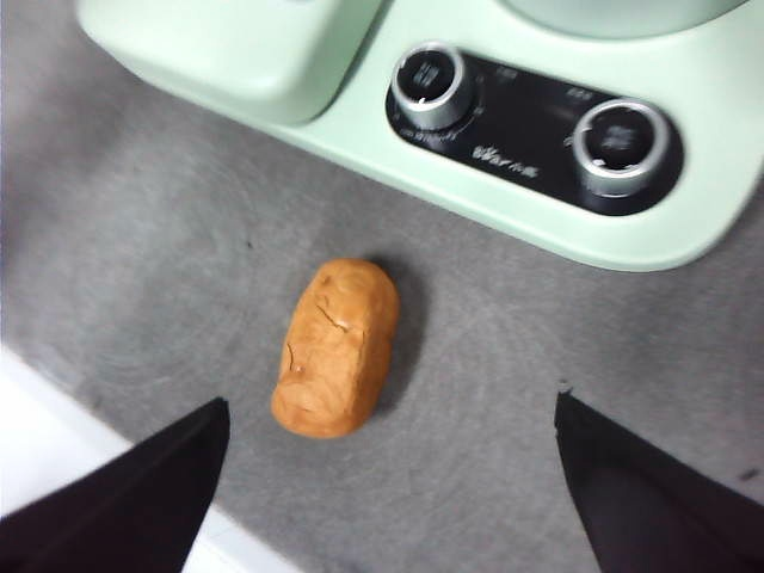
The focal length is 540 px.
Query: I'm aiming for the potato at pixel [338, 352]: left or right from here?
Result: Left.
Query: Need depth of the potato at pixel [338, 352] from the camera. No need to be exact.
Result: 26 cm.
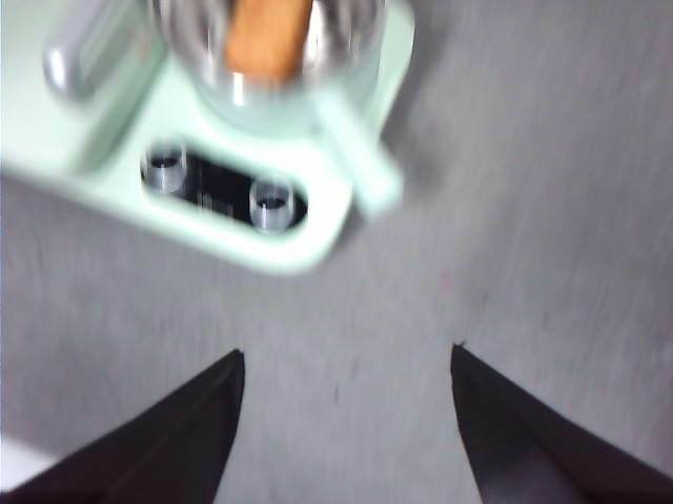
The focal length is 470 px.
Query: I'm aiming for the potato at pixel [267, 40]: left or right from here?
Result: Left.
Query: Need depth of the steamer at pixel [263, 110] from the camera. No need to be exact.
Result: 32 cm.
